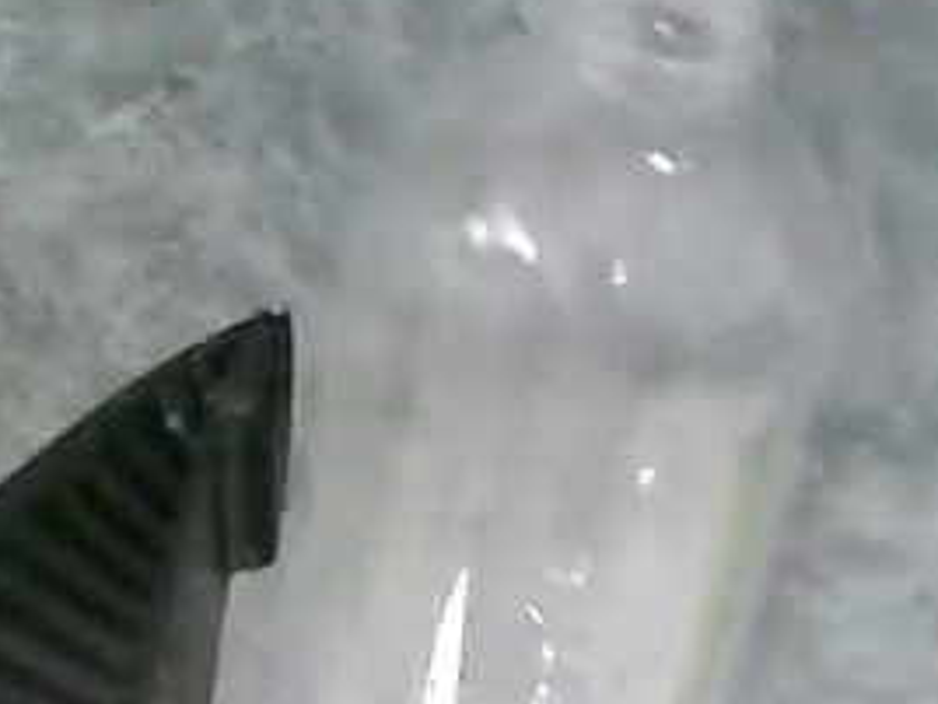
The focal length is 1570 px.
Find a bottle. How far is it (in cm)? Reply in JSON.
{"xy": [596, 292], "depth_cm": 16.1}
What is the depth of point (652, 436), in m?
0.168
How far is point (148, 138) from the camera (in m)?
0.153
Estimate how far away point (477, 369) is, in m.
0.164
